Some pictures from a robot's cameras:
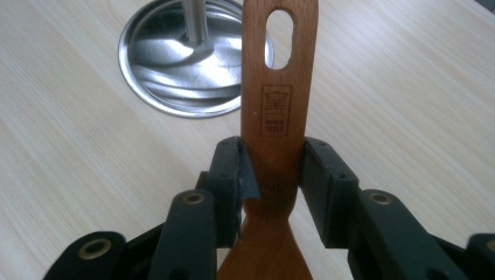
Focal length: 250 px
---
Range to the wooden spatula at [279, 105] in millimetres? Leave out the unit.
86
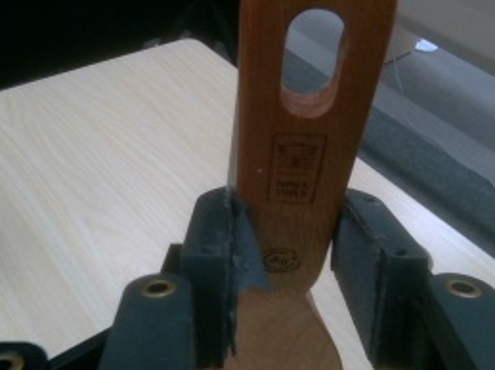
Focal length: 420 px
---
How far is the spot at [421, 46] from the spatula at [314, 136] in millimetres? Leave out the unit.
2616
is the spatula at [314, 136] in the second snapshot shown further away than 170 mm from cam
No
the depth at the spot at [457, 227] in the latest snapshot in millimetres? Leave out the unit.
1509
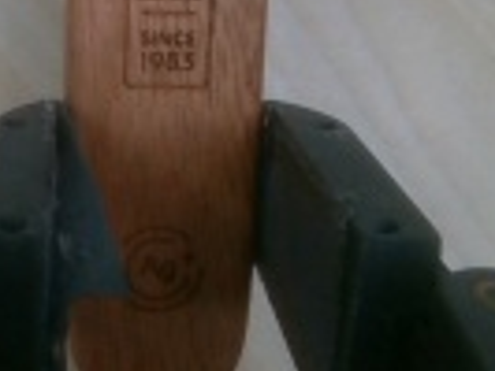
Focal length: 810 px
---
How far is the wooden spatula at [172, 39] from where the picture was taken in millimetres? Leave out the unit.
88
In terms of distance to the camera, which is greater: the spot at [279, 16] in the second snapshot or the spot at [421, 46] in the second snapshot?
spot at [421, 46] in the second snapshot
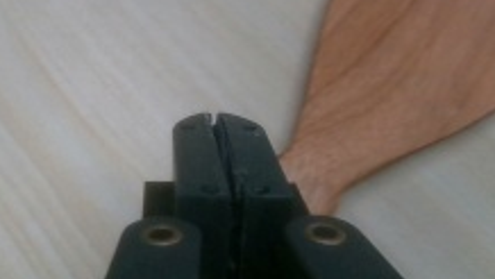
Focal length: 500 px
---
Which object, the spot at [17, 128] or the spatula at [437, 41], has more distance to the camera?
spatula at [437, 41]
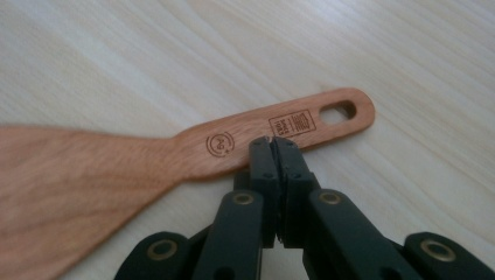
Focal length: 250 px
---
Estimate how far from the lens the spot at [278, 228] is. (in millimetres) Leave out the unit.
78
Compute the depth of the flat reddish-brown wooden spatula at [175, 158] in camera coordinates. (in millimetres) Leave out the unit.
110
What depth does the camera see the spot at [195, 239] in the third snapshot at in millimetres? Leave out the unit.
94
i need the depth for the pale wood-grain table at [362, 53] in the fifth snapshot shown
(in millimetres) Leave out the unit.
144
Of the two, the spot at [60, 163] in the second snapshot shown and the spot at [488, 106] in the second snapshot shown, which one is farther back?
spot at [488, 106] in the second snapshot shown
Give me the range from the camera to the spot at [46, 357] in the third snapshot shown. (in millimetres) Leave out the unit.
74
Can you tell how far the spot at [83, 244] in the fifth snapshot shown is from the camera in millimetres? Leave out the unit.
98
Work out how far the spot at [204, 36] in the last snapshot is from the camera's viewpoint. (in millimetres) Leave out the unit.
133
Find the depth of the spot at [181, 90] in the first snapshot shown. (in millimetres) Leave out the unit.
226
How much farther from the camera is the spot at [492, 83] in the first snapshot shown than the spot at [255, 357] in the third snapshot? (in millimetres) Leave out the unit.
129
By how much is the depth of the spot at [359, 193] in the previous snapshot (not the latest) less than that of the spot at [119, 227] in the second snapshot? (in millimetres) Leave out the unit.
306
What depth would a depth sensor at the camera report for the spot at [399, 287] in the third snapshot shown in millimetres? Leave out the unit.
78
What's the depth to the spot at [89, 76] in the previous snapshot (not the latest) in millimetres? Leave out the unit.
154
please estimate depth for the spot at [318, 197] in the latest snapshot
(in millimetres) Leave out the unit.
70
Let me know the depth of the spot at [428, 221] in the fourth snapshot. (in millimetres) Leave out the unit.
152
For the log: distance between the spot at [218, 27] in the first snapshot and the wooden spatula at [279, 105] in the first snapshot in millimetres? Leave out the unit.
196
